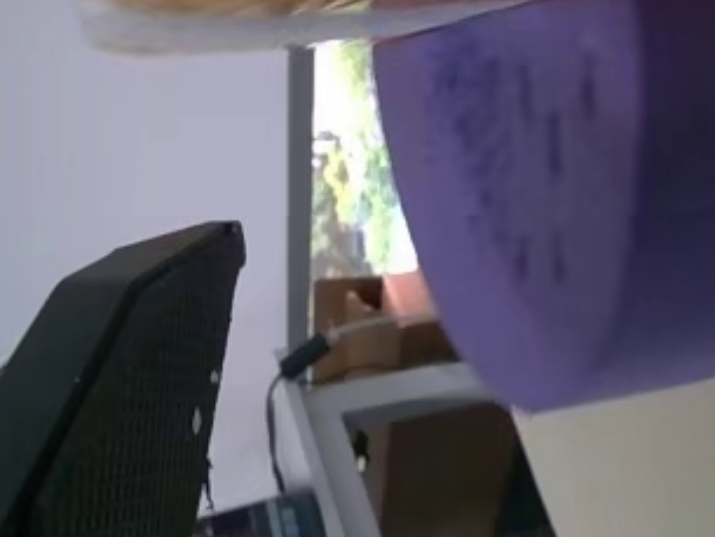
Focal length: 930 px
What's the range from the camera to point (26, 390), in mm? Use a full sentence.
The camera is separated from point (26, 390) by 69 mm.

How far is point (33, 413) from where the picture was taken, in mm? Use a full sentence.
From the viewpoint of this photo, point (33, 413) is 67 mm away.

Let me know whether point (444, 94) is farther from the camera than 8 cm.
Yes

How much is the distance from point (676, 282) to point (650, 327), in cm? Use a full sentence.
As the crow flies, point (676, 282) to point (650, 327) is 0.6 cm.

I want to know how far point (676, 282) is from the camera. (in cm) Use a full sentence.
Point (676, 282) has a depth from the camera of 8.9 cm.

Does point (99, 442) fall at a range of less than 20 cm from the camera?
Yes

